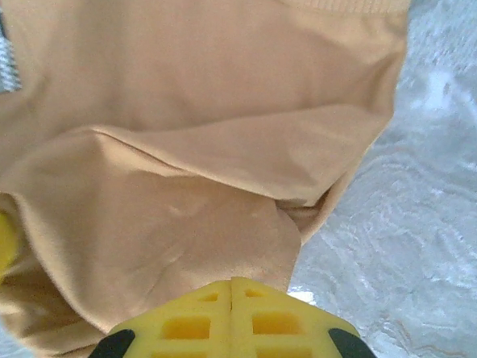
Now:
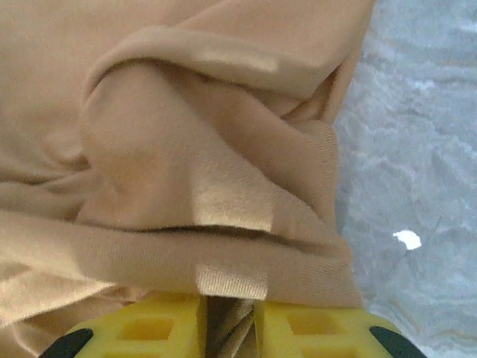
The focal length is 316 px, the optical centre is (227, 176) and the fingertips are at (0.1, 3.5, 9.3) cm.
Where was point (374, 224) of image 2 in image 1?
[395, 270]
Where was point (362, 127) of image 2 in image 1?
[398, 209]
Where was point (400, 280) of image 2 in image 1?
[405, 308]
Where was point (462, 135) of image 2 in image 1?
[454, 225]
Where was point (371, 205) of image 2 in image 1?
[396, 257]
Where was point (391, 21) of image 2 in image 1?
[425, 152]
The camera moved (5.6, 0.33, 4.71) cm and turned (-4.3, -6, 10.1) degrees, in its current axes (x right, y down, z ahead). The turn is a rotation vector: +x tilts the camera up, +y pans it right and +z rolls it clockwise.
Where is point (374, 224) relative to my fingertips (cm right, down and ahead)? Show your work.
In image 1: (395, 270)
Lens distortion: small
Corrected for the turn = (395, 270) rotated by (4.3, 6, -10.1) degrees = (450, 215)
Disparity in x = 450 − 374 = 76 px
Pixels from centre = 450 − 227 = 223 px
Depth = (focal length × move right − pixels from centre × move ahead) ÷ disparity = (316 × 5.6 − 223 × 4.71) ÷ 76 = (1769.6 − 1050.33) ÷ 76 = 719.27 ÷ 76 = 9.5 cm
Right of the camera = (x − centre x) × depth ÷ focal length = (374 − 227) × 9.5 ÷ 316 = 4.4 cm
Down from the camera = (y − centre y) × depth ÷ focal length = (224 − 176) × 9.5 ÷ 316 = 1.4 cm
From the fingertips = (right, down, depth) − fingertips = (4.4, 1.4, 9.5) − (0.1, 3.5, 9.3) = (4.3, -2.1, 0.2) cm
Is that point where the fingertips would close? maybe
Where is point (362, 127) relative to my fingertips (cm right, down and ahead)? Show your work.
In image 1: (398, 209)
Lens distortion: small
Corrected for the turn = (398, 209) rotated by (4.3, 6, -10.1) degrees = (444, 151)
Disparity in x = 444 − 362 = 82 px
Pixels from centre = 444 − 227 = 217 px
Depth = (focal length × move right − pixels from centre × move ahead) ÷ disparity = (316 × 5.6 − 217 × 4.71) ÷ 82 = (1769.6 − 1022.07) ÷ 82 = 747.53 ÷ 82 = 9.1 cm
Right of the camera = (x − centre x) × depth ÷ focal length = (362 − 227) × 9.1 ÷ 316 = 3.9 cm
Down from the camera = (y − centre y) × depth ÷ focal length = (127 − 176) × 9.1 ÷ 316 = -1.4 cm
From the fingertips = (right, down, depth) − fingertips = (3.9, -1.4, 9.1) − (0.1, 3.5, 9.3) = (3.8, -4.9, -0.2) cm
Is that point where the fingertips would close? no
